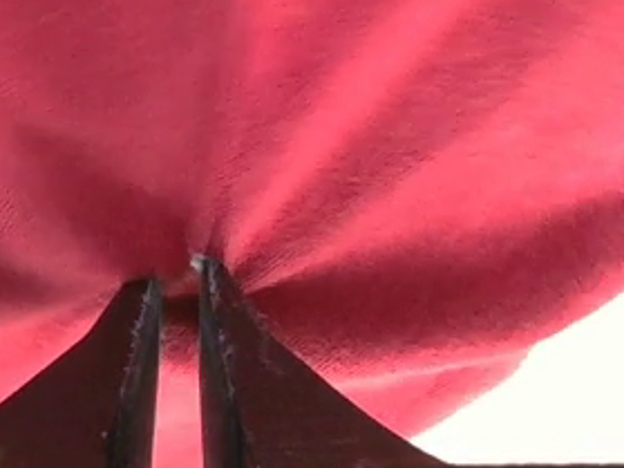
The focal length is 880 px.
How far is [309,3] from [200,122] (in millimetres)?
21

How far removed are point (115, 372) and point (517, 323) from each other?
0.081 m

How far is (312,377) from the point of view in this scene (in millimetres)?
94

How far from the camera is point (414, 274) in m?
0.144

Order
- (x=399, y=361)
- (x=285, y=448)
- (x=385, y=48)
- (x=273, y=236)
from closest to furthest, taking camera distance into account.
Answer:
(x=285, y=448), (x=385, y=48), (x=273, y=236), (x=399, y=361)

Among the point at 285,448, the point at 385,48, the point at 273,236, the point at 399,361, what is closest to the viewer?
the point at 285,448

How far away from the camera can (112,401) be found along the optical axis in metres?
0.084

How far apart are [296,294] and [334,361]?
1.5 cm

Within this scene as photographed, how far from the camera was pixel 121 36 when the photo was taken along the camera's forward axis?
10.2cm

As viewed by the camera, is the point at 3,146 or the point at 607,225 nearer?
the point at 3,146

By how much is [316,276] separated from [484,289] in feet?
0.093

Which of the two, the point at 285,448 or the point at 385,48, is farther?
the point at 385,48

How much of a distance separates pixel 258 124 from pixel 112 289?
0.039 m

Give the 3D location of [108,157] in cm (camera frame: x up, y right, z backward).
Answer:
(1.0, -2.7, -11.5)

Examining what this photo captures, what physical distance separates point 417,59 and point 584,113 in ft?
0.084

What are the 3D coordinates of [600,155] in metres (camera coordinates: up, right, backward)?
(0.011, 0.040, -0.130)

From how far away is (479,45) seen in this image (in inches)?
4.41

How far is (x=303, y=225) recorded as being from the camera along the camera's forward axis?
13.0 centimetres

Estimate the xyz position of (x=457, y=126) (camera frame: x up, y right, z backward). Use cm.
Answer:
(1.5, 1.9, -12.0)

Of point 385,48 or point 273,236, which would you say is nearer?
point 385,48

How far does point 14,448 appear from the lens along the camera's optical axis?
6.9 cm

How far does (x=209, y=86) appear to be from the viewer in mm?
108

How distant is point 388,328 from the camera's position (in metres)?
0.150
